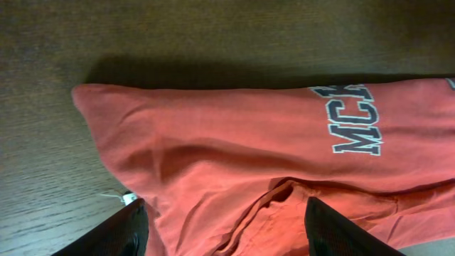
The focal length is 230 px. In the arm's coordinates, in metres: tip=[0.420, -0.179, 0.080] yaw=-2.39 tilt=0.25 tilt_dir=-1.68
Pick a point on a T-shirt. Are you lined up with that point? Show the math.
T-shirt: at (225, 153)
Where the gripper would land: (209, 152)
Offset right in the image ≈ 0.011 m
Offset up in the image ≈ -0.002 m
Image right, in the arm's axes = (cos(yaw), sin(yaw)) = (cos(-2.39), sin(-2.39)) = (-0.731, -0.683)
Image up, in the arm's axes = (-sin(yaw), cos(yaw)) = (0.683, -0.731)
Move = offset right · image right + offset up · image up = 0.011 · (-0.731, -0.683) + (-0.002) · (0.683, -0.731) = (-0.009, -0.006) m
Target = tip + move = (0.420, -0.179) + (-0.009, -0.006) = (0.411, -0.185) m
Length of the move = √((-0.009)² + (-0.006)²) = 0.011 m
Lined up (within 0.02 m)? 0.011 < 0.02, so yes
